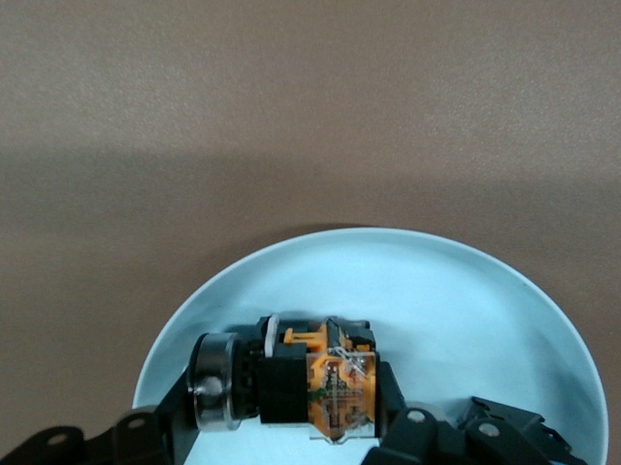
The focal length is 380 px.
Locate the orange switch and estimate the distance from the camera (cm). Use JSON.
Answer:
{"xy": [320, 382], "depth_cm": 12.5}

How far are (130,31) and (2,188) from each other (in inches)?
3.25

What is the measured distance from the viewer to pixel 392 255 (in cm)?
14.5

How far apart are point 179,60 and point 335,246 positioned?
3.57 inches

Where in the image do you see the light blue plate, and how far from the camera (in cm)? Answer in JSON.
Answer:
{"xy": [436, 290], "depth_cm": 14.7}

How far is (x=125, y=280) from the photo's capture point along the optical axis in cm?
15.7

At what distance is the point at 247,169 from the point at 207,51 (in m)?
0.04

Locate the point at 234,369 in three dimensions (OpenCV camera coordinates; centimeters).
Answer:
(-2.7, 4.5, 12.8)

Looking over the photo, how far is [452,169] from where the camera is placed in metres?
0.14

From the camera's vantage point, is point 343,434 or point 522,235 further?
point 522,235

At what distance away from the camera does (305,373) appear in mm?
123

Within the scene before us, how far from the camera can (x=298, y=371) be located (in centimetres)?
12.3

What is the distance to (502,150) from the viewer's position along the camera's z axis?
14.1 cm

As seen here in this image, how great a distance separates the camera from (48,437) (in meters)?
0.10

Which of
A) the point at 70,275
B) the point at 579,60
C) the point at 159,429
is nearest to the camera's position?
the point at 159,429

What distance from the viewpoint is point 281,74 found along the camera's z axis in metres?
0.14

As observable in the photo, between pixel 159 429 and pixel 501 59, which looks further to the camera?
pixel 501 59

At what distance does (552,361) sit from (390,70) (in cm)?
13.0

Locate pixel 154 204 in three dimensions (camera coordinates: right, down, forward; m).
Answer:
(-0.064, -0.013, 0.150)
